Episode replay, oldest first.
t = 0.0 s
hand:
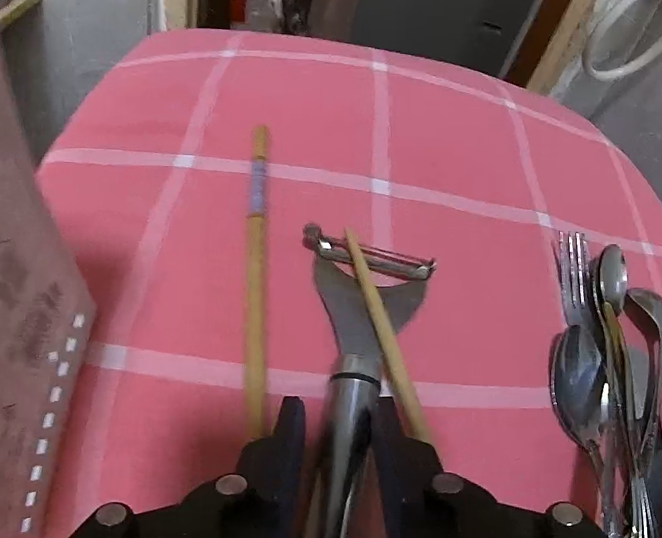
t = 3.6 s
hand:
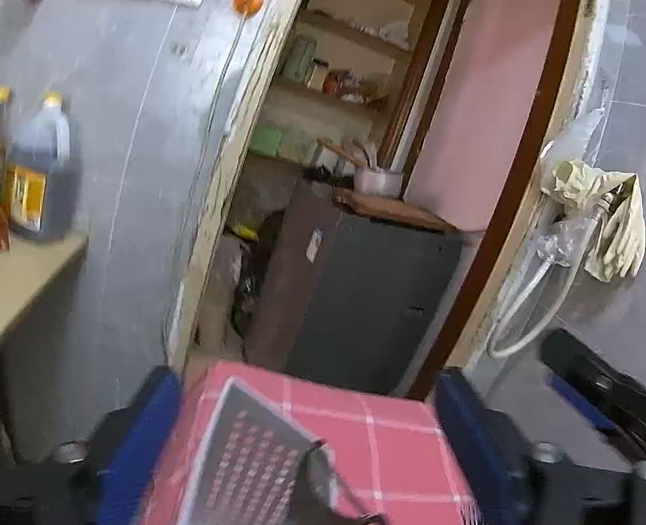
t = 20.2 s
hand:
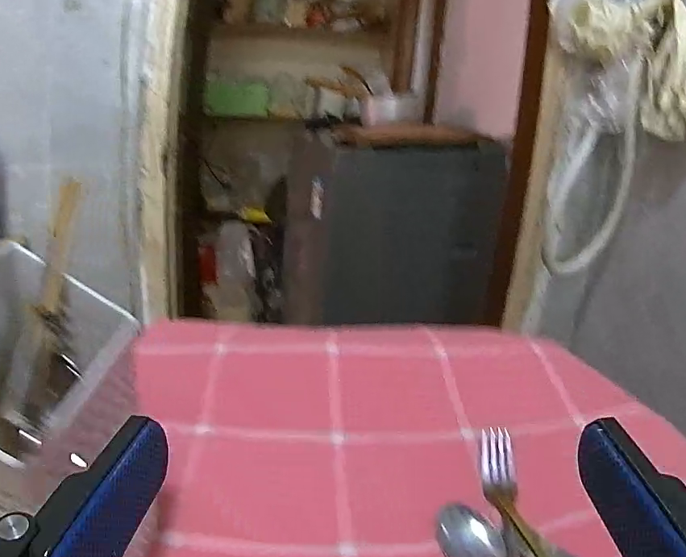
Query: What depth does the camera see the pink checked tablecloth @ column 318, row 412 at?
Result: 38.3 centimetres
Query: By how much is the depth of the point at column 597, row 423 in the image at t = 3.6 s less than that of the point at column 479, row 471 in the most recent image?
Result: 20.3 centimetres
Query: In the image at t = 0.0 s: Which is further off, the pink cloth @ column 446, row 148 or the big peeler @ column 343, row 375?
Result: The pink cloth
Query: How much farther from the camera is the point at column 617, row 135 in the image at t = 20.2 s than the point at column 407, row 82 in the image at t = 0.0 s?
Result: 49.7 centimetres
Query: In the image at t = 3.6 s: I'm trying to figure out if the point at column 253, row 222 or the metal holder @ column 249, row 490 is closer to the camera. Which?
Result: The metal holder @ column 249, row 490
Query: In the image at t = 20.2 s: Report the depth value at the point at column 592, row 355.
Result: 92.0 centimetres
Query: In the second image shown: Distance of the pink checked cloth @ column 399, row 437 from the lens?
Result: 45.2 centimetres
